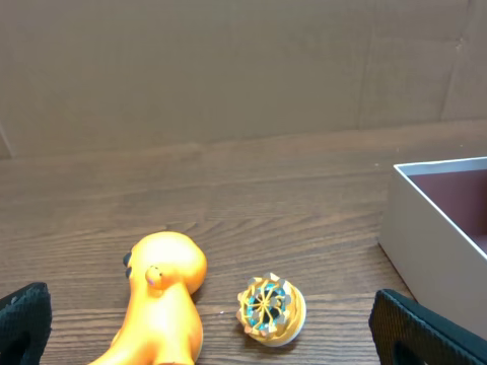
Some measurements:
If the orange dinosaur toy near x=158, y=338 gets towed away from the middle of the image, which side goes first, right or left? left
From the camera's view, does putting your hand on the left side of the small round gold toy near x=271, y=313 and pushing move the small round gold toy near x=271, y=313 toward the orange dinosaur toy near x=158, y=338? no
